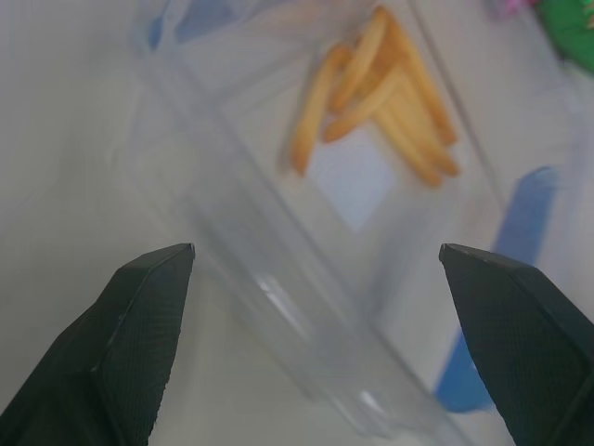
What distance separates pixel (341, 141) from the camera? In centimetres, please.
17.3 centimetres.
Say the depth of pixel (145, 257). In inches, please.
3.1 inches.
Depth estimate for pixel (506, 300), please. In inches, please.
2.9 inches.
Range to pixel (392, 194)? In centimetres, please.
18.6 centimetres.
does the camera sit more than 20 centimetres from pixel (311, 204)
No.
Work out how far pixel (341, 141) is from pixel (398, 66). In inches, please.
2.3 inches.
